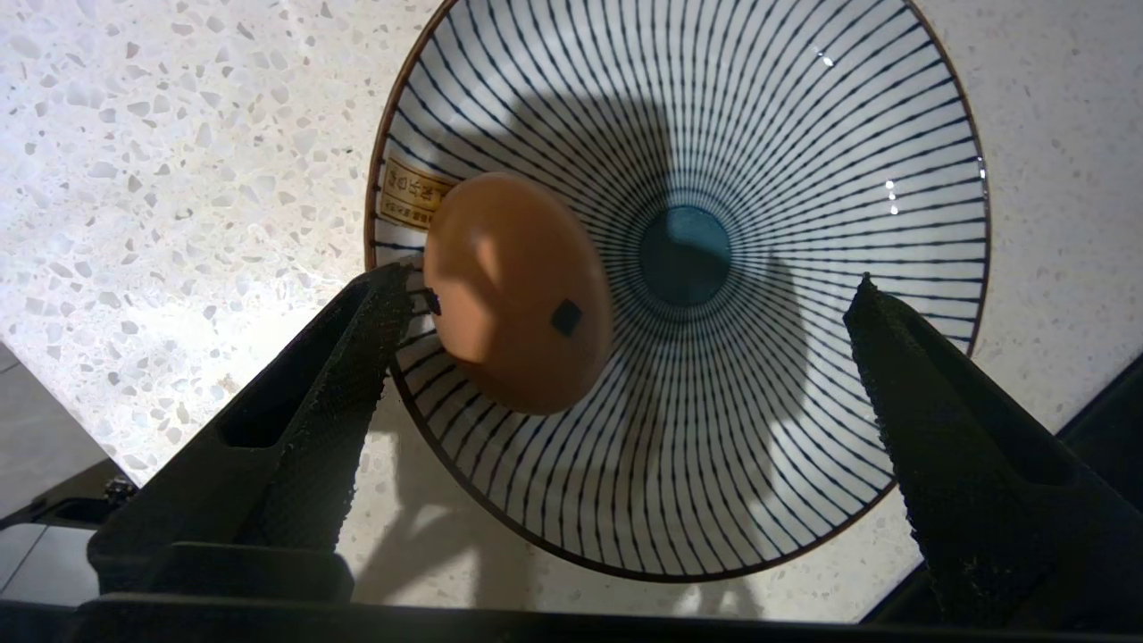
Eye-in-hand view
1. Give me the width of the egg, please. A rough figure will do.
37 mm or so.
2. Which one is more distant from the lens: the striped bowl or the egg?
The striped bowl, by depth.
3. Please determine how far apart the egg and the striped bowl are. A rough figure will do.
Somewhere around 112 mm.
4. How long is the egg in reality? A rough figure will do.
Around 55 mm, longest side.
